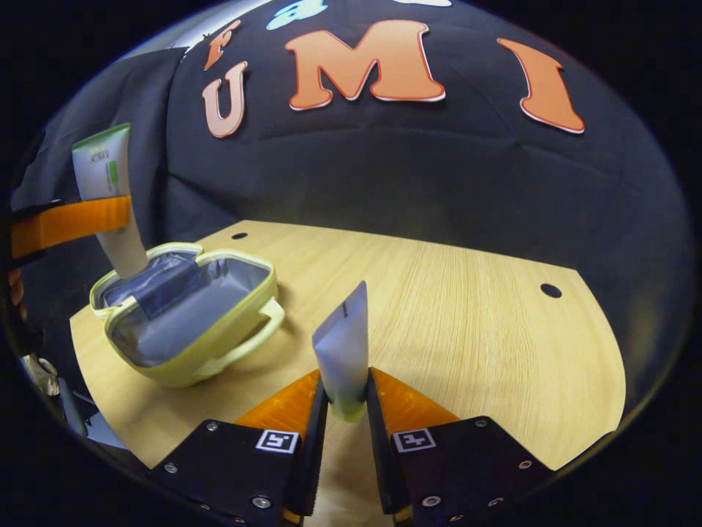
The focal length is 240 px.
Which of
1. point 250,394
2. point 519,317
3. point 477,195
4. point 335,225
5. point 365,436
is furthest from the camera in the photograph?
point 335,225

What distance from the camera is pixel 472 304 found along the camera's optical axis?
1.161 feet

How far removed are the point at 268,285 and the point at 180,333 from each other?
0.186m

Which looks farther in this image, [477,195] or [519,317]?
[477,195]

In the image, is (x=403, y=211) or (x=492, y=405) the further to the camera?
(x=403, y=211)

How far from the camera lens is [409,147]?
0.425m

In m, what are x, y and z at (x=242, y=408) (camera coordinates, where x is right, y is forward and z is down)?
(-0.125, 0.201, 0.191)

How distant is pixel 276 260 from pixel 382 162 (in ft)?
1.146

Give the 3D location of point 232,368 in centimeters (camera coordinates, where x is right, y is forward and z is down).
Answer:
(-15.9, 25.6, 15.9)

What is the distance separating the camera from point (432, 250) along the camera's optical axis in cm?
52.7

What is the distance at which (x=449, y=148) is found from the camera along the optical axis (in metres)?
0.389

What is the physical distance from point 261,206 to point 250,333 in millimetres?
536

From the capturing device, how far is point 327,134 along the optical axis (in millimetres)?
475

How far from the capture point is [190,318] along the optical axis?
327 mm

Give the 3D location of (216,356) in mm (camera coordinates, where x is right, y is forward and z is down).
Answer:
(-165, 232, 129)

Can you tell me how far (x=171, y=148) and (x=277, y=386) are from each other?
112.5 cm

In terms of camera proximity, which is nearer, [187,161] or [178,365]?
[178,365]

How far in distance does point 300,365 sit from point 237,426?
0.729 feet

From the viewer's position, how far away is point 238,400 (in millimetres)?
213

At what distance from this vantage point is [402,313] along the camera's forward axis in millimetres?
350

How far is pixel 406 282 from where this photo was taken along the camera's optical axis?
0.424 meters

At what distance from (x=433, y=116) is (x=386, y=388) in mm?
497

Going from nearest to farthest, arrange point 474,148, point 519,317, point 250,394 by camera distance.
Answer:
point 250,394, point 519,317, point 474,148
